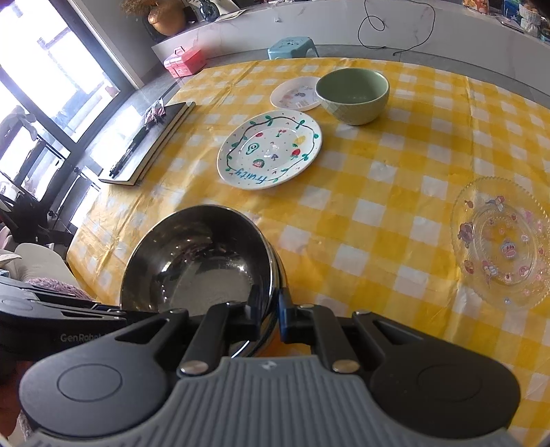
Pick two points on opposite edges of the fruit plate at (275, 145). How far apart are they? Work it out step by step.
True span ≈ 14.5 cm
Edges: (219, 174), (318, 125)
Apparent span = √((318 − 219)² + (174 − 125)²) = 110 px
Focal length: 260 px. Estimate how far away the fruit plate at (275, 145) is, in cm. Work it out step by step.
Distance from the camera = focal length × true span / apparent span = 260 × 14.5 / 110 = 34.3 cm
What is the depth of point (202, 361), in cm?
5.8
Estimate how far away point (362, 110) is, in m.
0.266
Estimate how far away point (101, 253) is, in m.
0.368
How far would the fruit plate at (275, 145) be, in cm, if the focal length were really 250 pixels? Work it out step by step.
Distance from the camera = focal length × true span / apparent span = 250 × 14.5 / 110 = 33.0 cm
